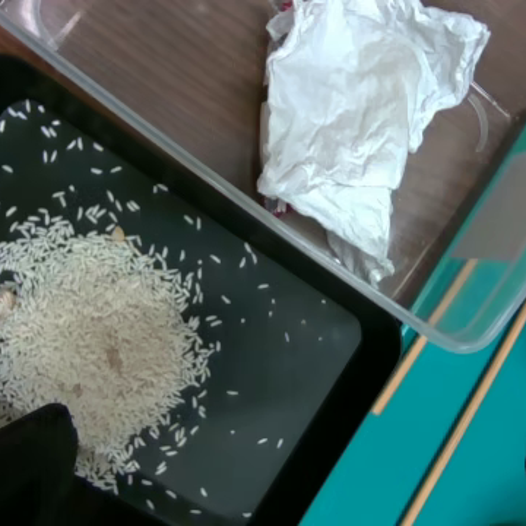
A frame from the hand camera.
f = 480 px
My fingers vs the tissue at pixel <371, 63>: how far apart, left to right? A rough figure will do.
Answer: 4 cm right
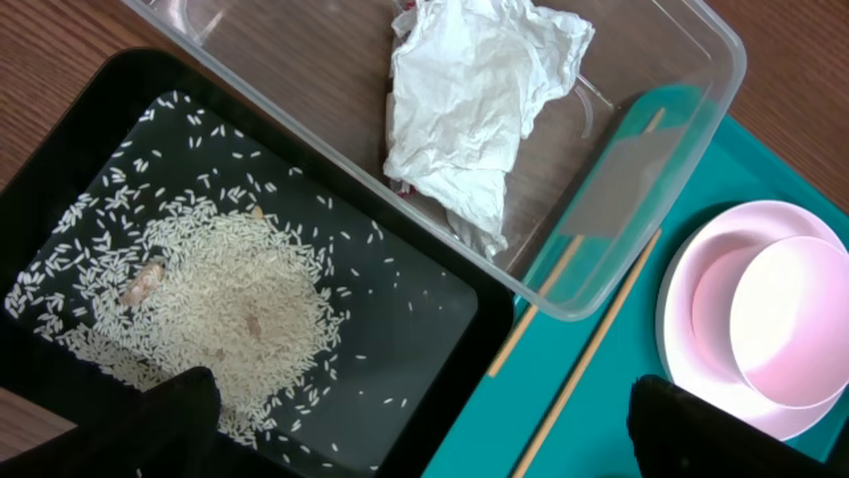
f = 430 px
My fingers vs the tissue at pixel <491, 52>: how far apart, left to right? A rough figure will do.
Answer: 4 cm right
